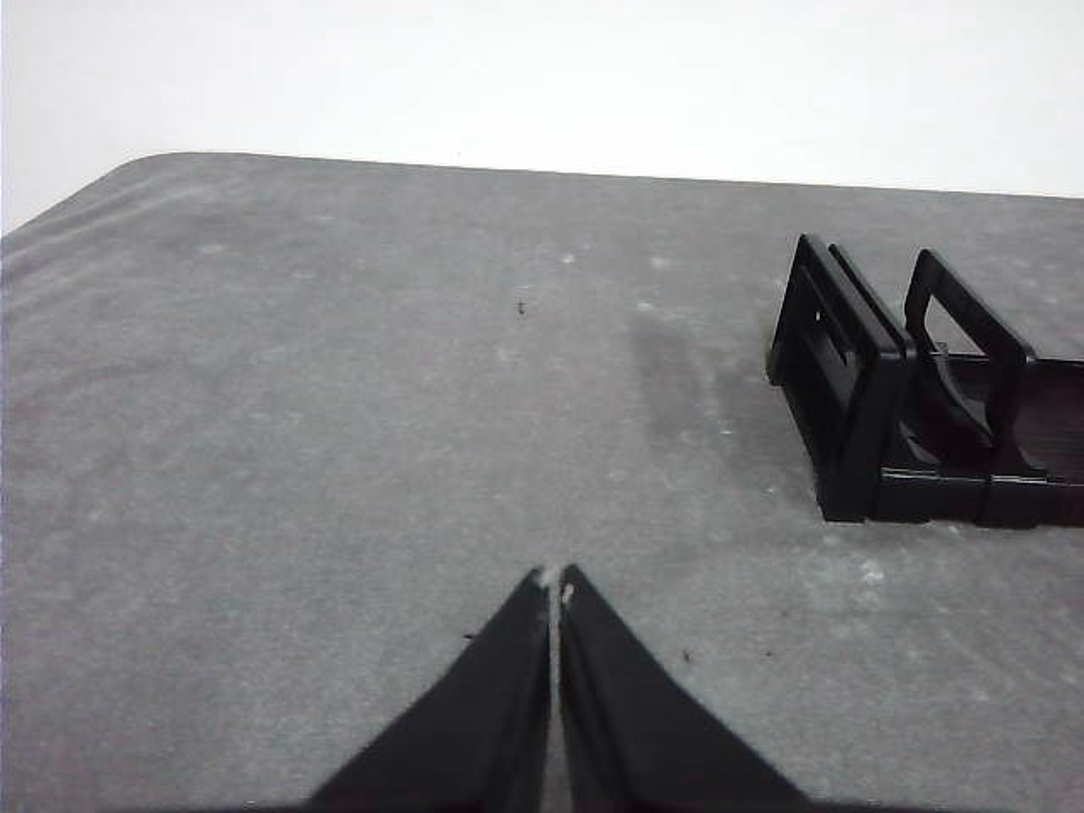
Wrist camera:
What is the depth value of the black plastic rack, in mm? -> roughly 291 millimeters
